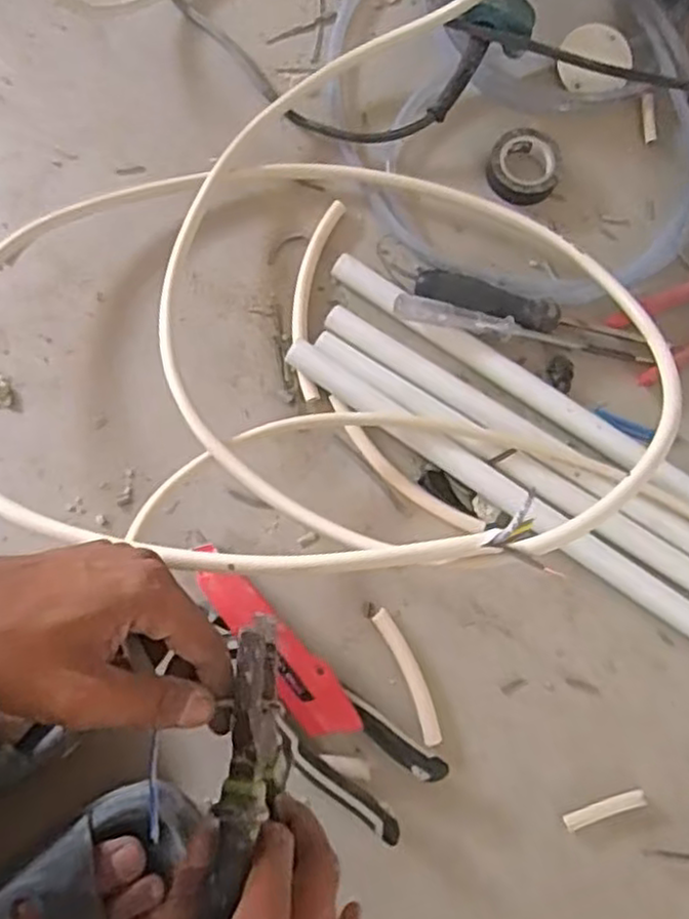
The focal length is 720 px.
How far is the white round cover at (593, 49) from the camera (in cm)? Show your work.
Opposite edges: (557, 63), (633, 63)
Actual size ≈ 6.3 cm
Size in the image = 633 − 557 = 76 px
Distance from the camera = focal length × actual size ÷ size in the image = 720 × 6.3 ÷ 76 = 59.7 cm
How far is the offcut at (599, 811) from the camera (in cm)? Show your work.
Opposite edges: (564, 825), (645, 795)
Actual size ≈ 5.4 cm
Size in the image = √((645 − 564)² + (825 − 795)²) = 86 px
Distance from the camera = focal length × actual size ÷ size in the image = 720 × 5.4 ÷ 86 = 45.2 cm
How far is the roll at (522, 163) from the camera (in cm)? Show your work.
Opposite edges: (522, 128), (522, 207)
Actual size ≈ 6.2 cm
Size in the image = 207 − 128 = 79 px
Distance from the camera = focal length × actual size ÷ size in the image = 720 × 6.2 ÷ 79 = 56.5 cm
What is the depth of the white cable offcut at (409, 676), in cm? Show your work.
Opposite edges: (378, 608), (440, 746)
Actual size ≈ 9.8 cm
Size in the image = √((440 − 378)² + (746 − 608)²) = 151 px
Distance from the camera = focal length × actual size ÷ size in the image = 720 × 9.8 ÷ 151 = 46.7 cm
